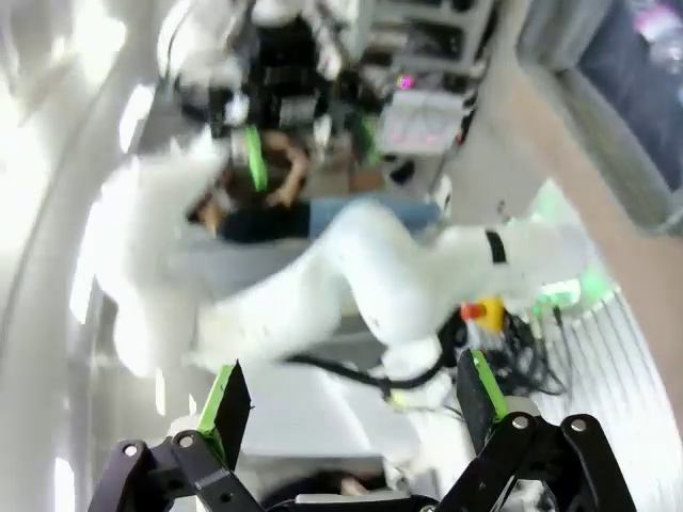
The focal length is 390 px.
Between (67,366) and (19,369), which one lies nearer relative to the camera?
(19,369)

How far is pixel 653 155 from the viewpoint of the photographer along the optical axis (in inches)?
11.52

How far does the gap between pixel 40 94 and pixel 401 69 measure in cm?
220.0

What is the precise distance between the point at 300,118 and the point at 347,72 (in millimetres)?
68

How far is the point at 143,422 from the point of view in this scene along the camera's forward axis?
2.249 metres

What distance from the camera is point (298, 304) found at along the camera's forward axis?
536 mm

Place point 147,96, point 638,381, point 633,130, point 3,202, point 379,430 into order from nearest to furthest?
point 633,130 → point 638,381 → point 379,430 → point 3,202 → point 147,96

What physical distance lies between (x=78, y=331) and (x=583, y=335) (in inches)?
114.31

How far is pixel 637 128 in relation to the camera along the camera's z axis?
0.307 metres

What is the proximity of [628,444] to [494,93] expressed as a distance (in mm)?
1893

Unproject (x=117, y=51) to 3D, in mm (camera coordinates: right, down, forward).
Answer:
(-1977, -1919, 2724)

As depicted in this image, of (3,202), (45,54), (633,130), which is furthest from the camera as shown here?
(45,54)

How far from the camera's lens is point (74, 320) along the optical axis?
2299mm

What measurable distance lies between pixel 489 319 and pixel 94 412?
2591mm

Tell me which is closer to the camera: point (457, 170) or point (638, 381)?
point (638, 381)

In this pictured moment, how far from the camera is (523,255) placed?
1.788 ft

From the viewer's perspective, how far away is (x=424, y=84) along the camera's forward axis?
214.5cm

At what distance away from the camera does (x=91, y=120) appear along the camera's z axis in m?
2.461

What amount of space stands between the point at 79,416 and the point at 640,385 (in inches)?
117.40

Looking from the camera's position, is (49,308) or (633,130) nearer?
(633,130)

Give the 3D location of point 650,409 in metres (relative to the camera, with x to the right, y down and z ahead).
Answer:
(0.464, 0.213, 0.418)

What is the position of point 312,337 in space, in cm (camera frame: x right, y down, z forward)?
(-3.8, 10.2, 55.1)

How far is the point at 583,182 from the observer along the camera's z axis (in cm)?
40.9
